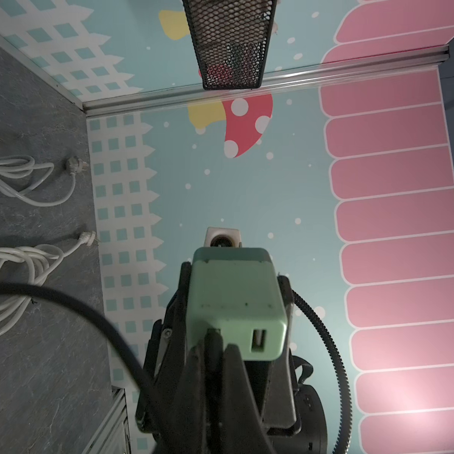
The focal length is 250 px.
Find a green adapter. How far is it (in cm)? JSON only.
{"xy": [233, 300], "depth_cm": 10.4}
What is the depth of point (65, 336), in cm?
49.4
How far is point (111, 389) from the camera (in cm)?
67.4
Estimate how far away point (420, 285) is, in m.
0.639
